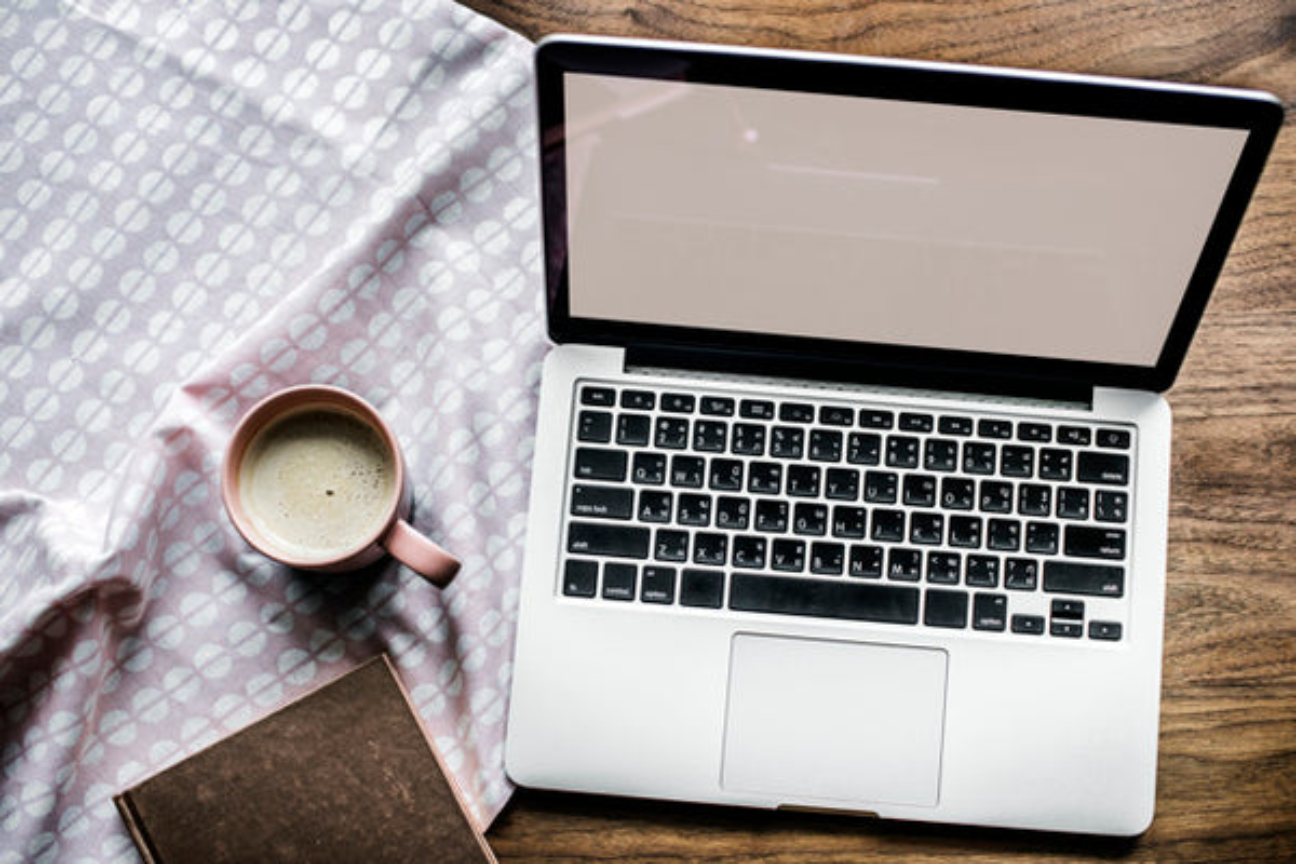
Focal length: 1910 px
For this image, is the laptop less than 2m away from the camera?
yes

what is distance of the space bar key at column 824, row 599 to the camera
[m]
about 0.915m

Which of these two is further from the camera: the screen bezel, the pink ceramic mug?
the pink ceramic mug

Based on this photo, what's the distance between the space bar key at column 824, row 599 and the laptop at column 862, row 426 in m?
about 0.086m

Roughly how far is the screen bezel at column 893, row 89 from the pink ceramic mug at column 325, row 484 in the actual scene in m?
about 0.335m

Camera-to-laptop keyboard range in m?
about 0.917m

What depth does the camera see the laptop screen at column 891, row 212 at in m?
about 0.863m

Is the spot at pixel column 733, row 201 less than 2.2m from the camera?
yes

